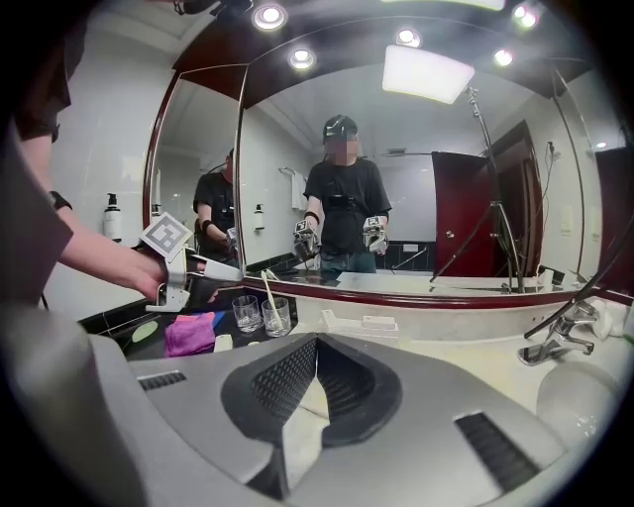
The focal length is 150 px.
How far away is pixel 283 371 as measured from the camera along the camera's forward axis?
6.8 centimetres

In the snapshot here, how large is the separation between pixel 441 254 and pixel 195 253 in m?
1.81

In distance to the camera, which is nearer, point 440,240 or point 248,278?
point 248,278

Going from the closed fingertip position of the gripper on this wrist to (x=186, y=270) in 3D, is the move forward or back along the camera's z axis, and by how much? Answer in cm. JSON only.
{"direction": "forward", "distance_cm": 8.4}

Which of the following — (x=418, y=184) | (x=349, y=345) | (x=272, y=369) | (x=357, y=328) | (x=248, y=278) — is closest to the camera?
(x=272, y=369)

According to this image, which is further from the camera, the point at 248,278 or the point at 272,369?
the point at 248,278

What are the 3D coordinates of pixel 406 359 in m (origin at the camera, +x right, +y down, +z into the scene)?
(0.045, 0.053, 0.061)

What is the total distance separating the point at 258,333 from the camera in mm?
401

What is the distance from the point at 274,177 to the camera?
1.11m

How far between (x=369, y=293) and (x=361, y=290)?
0.077ft

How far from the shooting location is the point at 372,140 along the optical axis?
1463mm

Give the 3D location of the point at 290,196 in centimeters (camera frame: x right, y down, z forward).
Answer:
(-26.5, -56.4, 134.2)

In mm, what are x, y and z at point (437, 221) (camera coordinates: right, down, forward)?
(1197, -350, 1249)

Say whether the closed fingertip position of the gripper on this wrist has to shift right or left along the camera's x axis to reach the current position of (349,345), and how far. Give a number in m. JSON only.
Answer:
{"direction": "right", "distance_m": 0.027}

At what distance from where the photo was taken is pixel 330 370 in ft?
0.28

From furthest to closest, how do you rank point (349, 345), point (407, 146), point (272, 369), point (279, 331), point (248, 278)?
point (407, 146), point (248, 278), point (279, 331), point (349, 345), point (272, 369)

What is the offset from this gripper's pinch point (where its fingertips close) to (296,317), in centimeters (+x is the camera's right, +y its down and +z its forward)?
(-6.3, 14.4, 34.8)

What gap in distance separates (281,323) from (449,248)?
1.68 m

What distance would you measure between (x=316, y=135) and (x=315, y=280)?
162.4 cm

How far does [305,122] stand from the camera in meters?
1.18

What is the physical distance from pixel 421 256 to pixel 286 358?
2696mm

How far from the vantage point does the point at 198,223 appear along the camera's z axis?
2.867ft

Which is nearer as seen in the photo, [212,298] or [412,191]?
[212,298]

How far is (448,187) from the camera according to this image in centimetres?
114.5

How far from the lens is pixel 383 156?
1.81 m

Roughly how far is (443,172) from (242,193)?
183.0cm

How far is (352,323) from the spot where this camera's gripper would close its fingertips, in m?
0.27
